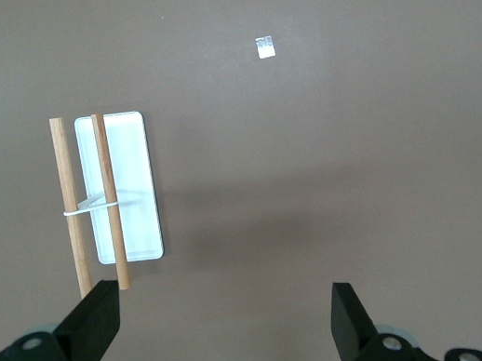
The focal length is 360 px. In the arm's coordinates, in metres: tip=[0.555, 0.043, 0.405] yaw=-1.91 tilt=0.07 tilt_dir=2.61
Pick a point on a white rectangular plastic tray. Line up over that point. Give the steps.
White rectangular plastic tray: pixel (126, 127)
Spot straight below the gripper: (246, 153)
Offset right in the picture ~ -0.185 m
Offset up in the picture ~ 0.043 m
Picture right, in the arm's axes = (cos(yaw), sin(yaw)) = (cos(-1.91), sin(-1.91)) = (-0.333, -0.943)
Picture up, in the arm's axes = (-sin(yaw), cos(yaw)) = (0.943, -0.333)
Move = offset right * picture right + offset up * picture up = -0.185 * (-0.333, -0.943) + 0.043 * (0.943, -0.333) = (0.102, 0.160) m
Target = tip + move = (0.555, 0.043) + (0.102, 0.160) = (0.657, 0.203) m
Distance to move = sqrt(0.102**2 + 0.160**2) = 0.190 m
Lined up to begin with (within 0.02 m)? 0.190 >= 0.02, so no
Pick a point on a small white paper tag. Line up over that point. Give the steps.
Small white paper tag: pixel (266, 50)
Spot straight below the gripper: (246, 153)
Offset right in the picture ~ 0.034 m
Offset up in the picture ~ 0.155 m
Picture right, in the arm's axes = (cos(yaw), sin(yaw)) = (cos(-1.91), sin(-1.91)) = (-0.333, -0.943)
Picture up, in the arm's axes = (-sin(yaw), cos(yaw)) = (0.943, -0.333)
Move = offset right * picture right + offset up * picture up = 0.034 * (-0.333, -0.943) + 0.155 * (0.943, -0.333) = (0.135, -0.084) m
Target = tip + move = (0.555, 0.043) + (0.135, -0.084) = (0.690, -0.041) m
Distance to move = sqrt(0.135**2 + (-0.084)**2) = 0.159 m
Lined up to begin with (within 0.02 m)? 0.159 >= 0.02, so no
